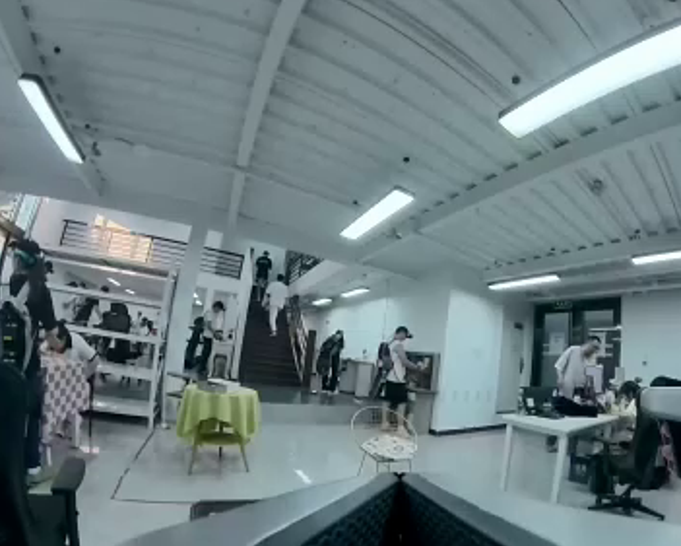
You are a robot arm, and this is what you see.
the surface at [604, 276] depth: 337.0 centimeters
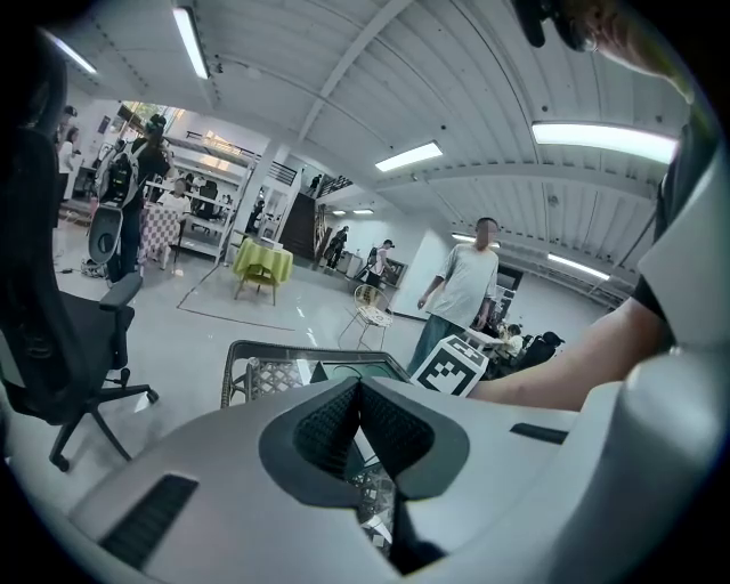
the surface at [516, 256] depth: 335.4 centimeters
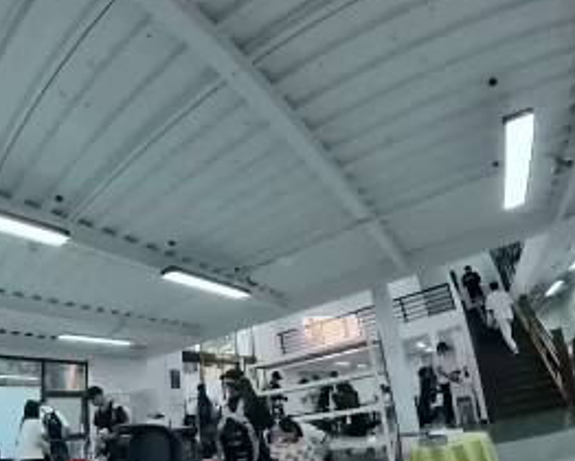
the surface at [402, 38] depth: 179.7 centimeters
